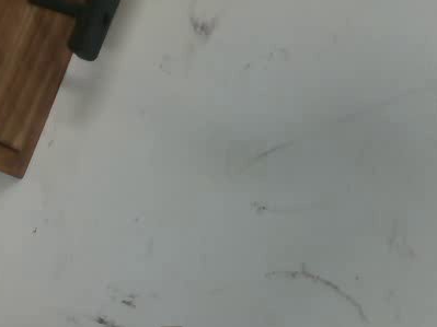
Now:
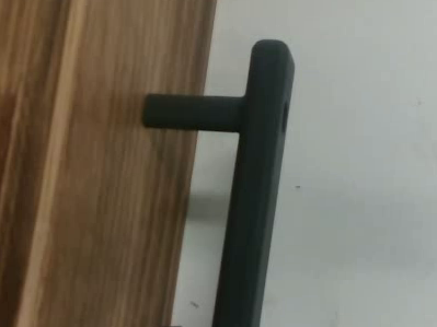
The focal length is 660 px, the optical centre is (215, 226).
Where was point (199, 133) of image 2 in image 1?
out of view
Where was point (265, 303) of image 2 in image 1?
out of view
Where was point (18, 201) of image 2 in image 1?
out of view
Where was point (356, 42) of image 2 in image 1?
out of view
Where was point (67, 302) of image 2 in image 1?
out of view
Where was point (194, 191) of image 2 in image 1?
out of view
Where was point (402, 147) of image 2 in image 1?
out of view
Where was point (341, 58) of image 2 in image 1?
out of view
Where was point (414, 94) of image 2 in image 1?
out of view
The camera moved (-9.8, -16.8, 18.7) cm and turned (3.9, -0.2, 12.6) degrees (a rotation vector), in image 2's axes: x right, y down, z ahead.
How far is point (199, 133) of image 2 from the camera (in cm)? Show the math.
In image 1: out of view, so can't triangulate
Depth ≈ 33.2 cm
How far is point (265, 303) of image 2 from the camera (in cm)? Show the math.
In image 1: out of view, so can't triangulate
Depth ≈ 30.7 cm
